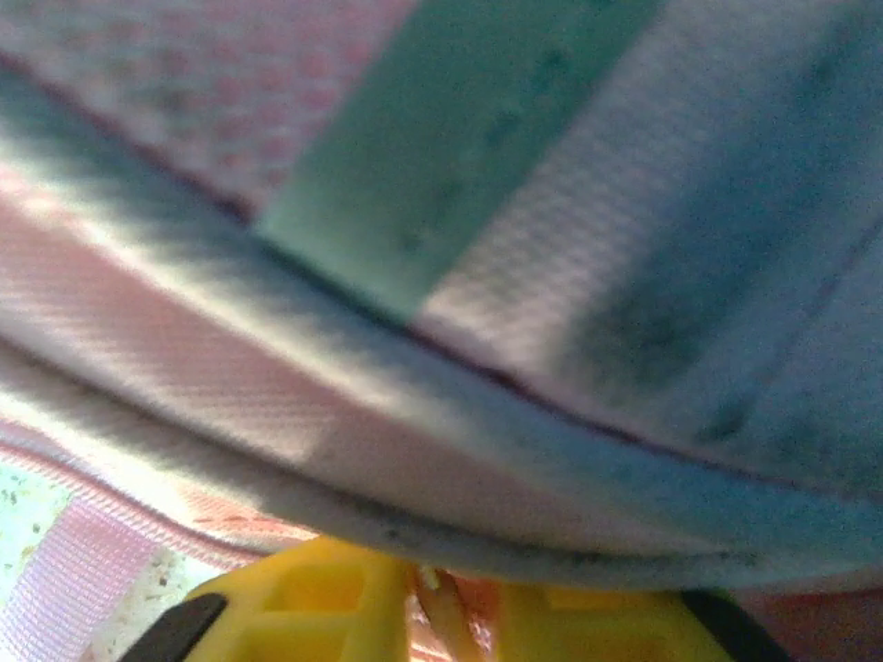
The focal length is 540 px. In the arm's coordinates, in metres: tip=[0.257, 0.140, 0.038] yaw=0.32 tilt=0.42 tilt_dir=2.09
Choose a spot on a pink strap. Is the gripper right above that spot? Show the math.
Pink strap: at (90, 557)
Spot straight below the gripper: (451, 536)
Error right in the image ≈ -0.090 m
Error up in the image ≈ -0.021 m
Image right, in the arm's axes = (cos(yaw), sin(yaw)) = (cos(0.32), sin(0.32)) = (0.949, 0.315)
Image up, in the arm's axes = (-sin(yaw), cos(yaw)) = (-0.315, 0.949)
Move = error right * image right + error up * image up = -0.090 * (0.949, 0.315) + (-0.021) * (-0.315, 0.949) = (-0.079, -0.048) m
Target = tip + move = (0.257, 0.140) + (-0.079, -0.048) = (0.178, 0.092) m
Length of the move = sqrt((-0.079)^2 + (-0.048)^2) = 0.092 m
Lined up (within 0.02 m)? 0.092 >= 0.02, so no
